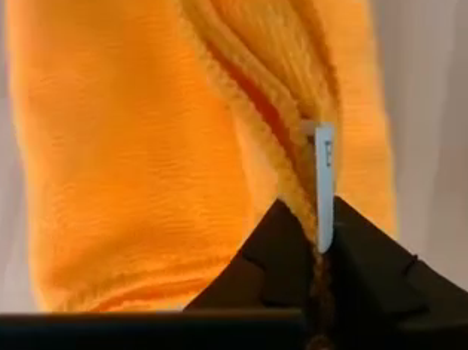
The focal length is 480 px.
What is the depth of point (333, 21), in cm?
16.2
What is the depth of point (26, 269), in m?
0.154
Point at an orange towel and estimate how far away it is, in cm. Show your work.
Pixel: (112, 114)
Edges: (10, 93), (376, 48)
Apparent size = √((376 - 10)² + (93 - 48)²) = 369 px
Real size ≈ 11.9 cm
Depth = focal length × real size / apparent size = 480 × 11.9 / 369 = 15.5 cm
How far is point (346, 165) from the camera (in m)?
0.161
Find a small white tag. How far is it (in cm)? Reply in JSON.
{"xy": [321, 181], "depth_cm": 9.5}
